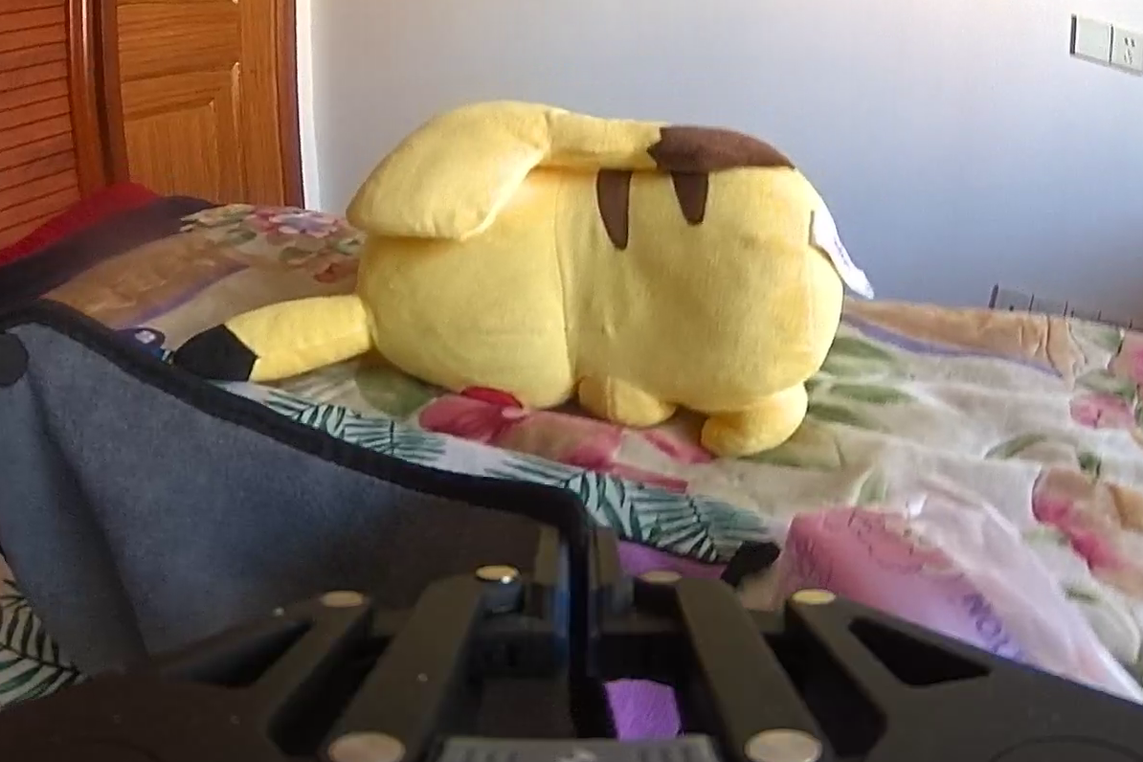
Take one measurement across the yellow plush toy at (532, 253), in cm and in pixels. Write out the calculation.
Real size ≈ 21.0 cm
Opposite edges: (511, 393), (554, 109)
Size in pixels = √((554 − 511)² + (393 − 109)²) = 287 px
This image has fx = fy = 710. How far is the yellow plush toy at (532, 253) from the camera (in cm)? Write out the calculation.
Depth = focal length × real size / size in pixels = 710 × 21.0 / 287 = 52.0 cm
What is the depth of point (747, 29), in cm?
126.1
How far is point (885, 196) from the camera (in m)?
1.290
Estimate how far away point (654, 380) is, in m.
0.489
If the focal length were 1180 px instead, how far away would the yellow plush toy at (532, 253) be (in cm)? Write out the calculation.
Depth = focal length × real size / size in pixels = 1180 × 21.0 / 287 = 86.3 cm
